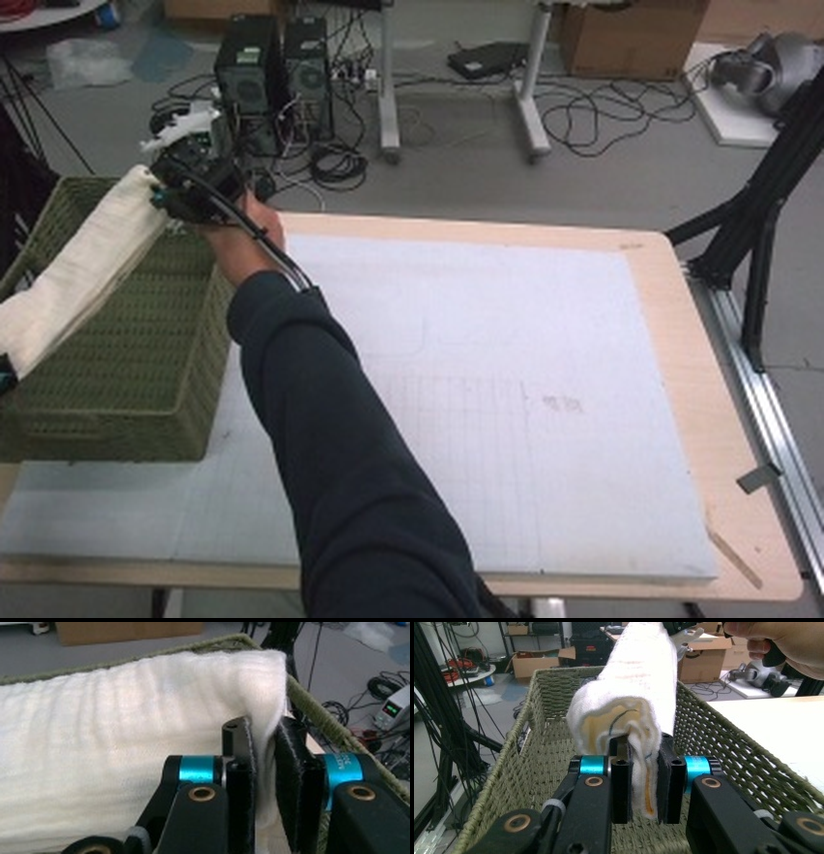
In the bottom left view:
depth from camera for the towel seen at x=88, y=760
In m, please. 0.157 m
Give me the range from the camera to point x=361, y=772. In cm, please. 7.8 cm
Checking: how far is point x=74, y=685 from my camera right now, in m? 0.185 m
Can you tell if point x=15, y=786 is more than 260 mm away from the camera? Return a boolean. false
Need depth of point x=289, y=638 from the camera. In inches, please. 47.5 in
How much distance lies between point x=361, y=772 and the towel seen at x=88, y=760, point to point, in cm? 12.5 cm
